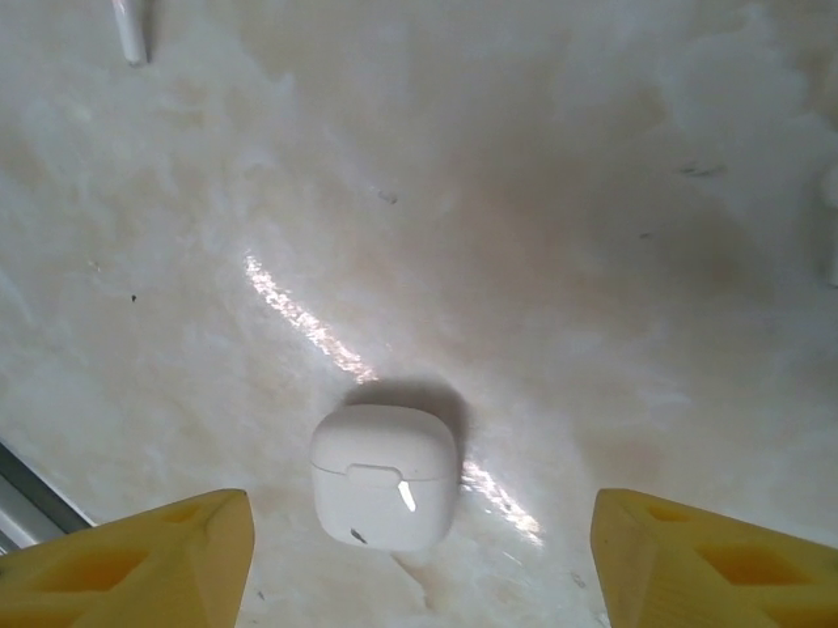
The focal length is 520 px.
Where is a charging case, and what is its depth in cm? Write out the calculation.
Pixel: (385, 470)
Edges: (313, 477), (457, 477)
Apparent size = 457 - 313 = 144 px
True size ≈ 4.3 cm
Distance = focal length * true size / apparent size = 520 * 4.3 / 144 = 15.5 cm
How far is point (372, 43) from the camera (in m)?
0.142
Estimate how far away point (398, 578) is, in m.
0.181
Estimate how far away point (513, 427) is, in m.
0.160
